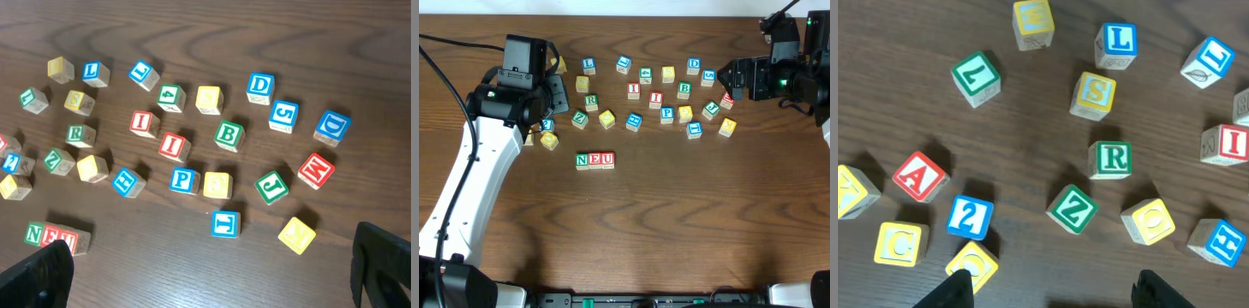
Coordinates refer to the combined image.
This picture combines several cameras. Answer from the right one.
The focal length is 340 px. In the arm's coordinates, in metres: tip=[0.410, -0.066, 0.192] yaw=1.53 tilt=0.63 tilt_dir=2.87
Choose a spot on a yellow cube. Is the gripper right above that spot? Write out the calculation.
Yellow cube: pixel (1146, 221)
Going straight down, the gripper lands at: (1011, 245)
Offset right in the picture ~ 0.108 m
Offset up in the picture ~ 0.021 m
Picture right, in the arm's axes = (cos(yaw), sin(yaw)) = (cos(1.53), sin(1.53)) = (0.041, 0.999)
Picture up, in the arm's axes = (-sin(yaw), cos(yaw)) = (-0.999, 0.041)
Move = offset right * picture right + offset up * picture up = 0.108 * (0.041, 0.999) + 0.021 * (-0.999, 0.041) = (-0.017, 0.109) m
Target = tip + move = (0.410, -0.066) + (-0.017, 0.109) = (0.393, 0.043) m
Distance to move = sqrt((-0.017)**2 + 0.109**2) = 0.110 m
Lined up (within 0.02 m)? 0.110 >= 0.02, so no
